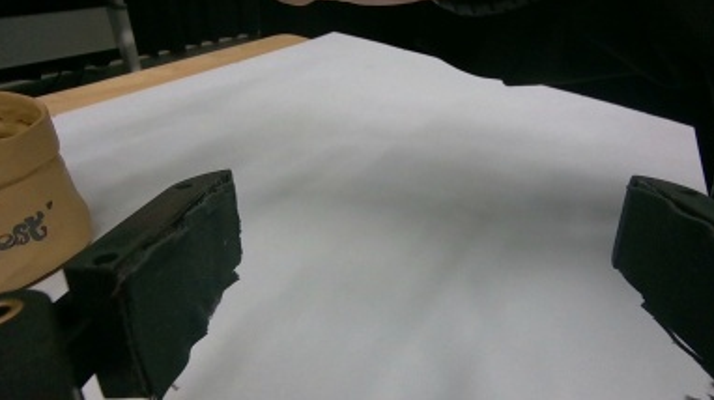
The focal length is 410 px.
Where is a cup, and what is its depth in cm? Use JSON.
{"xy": [25, 195], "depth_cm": 18.3}
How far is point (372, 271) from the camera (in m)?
0.23
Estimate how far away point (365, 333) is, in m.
0.20
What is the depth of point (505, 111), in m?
0.44
